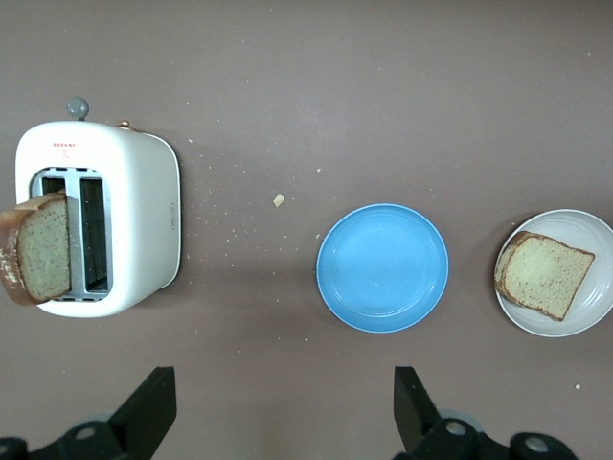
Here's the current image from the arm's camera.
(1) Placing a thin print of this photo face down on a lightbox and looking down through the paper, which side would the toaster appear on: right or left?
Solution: right
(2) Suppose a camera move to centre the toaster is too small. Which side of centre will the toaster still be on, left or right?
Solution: left
